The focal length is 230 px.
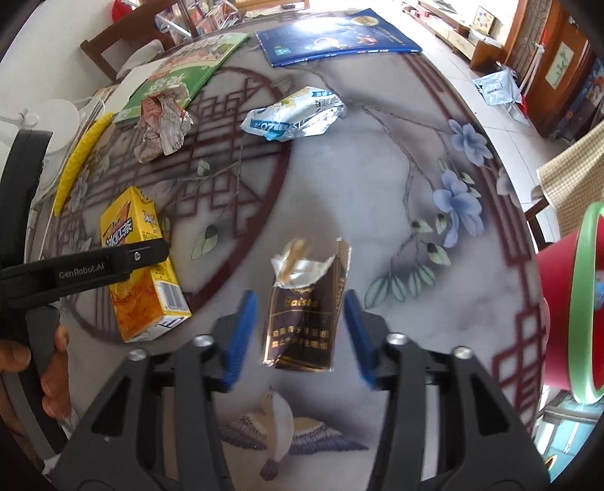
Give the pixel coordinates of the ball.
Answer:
(162, 125)

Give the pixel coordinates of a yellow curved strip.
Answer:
[79, 158]

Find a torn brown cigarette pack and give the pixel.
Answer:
(305,321)

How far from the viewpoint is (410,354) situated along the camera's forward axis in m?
0.07

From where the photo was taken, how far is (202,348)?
72 mm

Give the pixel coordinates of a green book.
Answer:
(181, 79)

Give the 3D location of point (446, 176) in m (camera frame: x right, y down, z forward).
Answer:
(0.135, -0.056, 0.179)

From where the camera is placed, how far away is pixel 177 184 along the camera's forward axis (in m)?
0.21

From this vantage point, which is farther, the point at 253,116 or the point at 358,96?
the point at 358,96

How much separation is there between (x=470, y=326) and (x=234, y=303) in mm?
187

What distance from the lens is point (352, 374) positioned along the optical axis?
14.0cm

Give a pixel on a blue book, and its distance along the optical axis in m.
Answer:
[336,38], 0.269 m

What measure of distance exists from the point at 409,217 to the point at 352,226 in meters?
0.05

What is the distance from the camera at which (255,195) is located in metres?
0.20

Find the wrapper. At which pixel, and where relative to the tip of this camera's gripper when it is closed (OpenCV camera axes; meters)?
(295,113), offset (-0.006, -0.143, 0.052)

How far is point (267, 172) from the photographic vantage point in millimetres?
200

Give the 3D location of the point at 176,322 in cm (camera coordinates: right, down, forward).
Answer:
(-9.5, 6.6, 15.2)

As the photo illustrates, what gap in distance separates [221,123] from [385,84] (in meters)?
0.20

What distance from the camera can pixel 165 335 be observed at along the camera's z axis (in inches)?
6.43

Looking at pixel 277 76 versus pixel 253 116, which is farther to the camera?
pixel 277 76

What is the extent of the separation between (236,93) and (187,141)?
0.297ft

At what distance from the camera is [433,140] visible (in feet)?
0.63

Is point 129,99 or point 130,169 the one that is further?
point 129,99
